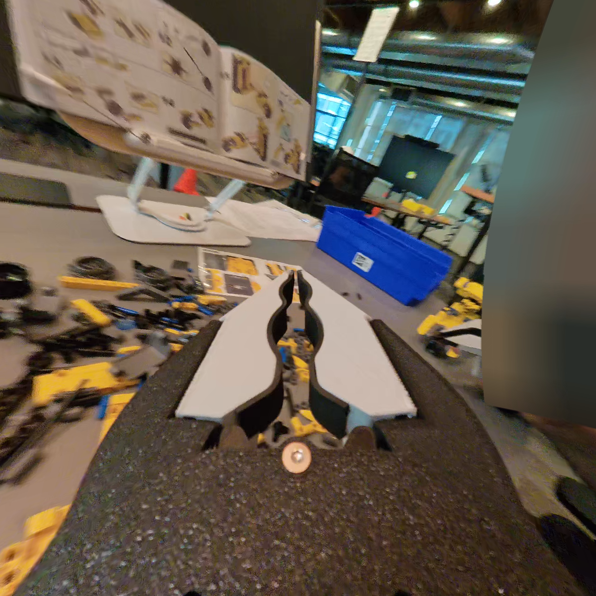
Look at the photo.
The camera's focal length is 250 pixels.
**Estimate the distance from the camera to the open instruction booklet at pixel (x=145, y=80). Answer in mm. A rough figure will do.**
272

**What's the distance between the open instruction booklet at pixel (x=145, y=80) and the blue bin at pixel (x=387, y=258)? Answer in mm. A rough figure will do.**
465

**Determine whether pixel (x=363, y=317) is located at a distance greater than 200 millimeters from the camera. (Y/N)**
N

